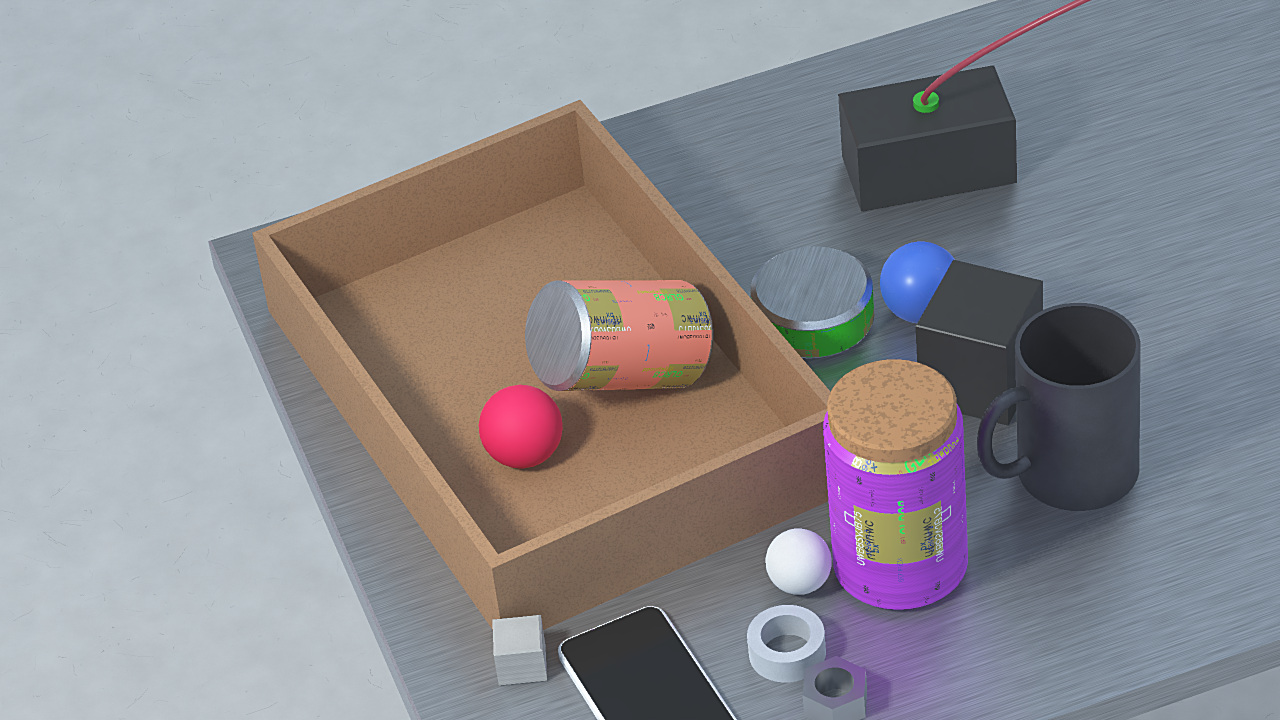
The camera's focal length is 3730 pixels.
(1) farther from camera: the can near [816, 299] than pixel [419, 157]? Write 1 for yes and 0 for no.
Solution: 0
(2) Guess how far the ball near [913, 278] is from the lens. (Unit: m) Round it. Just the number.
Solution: 2.6
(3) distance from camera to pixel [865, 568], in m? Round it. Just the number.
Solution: 2.4
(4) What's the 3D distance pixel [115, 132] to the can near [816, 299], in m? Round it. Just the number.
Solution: 1.4
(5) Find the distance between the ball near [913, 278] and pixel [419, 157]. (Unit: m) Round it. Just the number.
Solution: 1.2
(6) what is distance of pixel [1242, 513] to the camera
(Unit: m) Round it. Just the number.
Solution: 2.4
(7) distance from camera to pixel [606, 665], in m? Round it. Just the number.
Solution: 2.4
